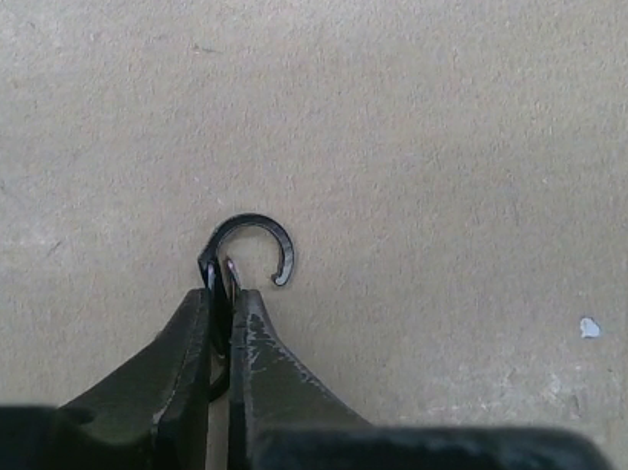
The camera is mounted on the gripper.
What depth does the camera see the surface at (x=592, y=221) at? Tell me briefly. The depth of the surface at (x=592, y=221) is 16.5 cm.
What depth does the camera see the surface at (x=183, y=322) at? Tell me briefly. The depth of the surface at (x=183, y=322) is 11.6 cm.
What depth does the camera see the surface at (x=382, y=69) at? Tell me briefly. The depth of the surface at (x=382, y=69) is 15.7 cm.
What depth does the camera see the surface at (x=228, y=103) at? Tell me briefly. The depth of the surface at (x=228, y=103) is 15.3 cm.
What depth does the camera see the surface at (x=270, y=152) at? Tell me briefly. The depth of the surface at (x=270, y=152) is 15.4 cm.
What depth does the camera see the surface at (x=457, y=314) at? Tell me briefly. The depth of the surface at (x=457, y=314) is 16.1 cm.
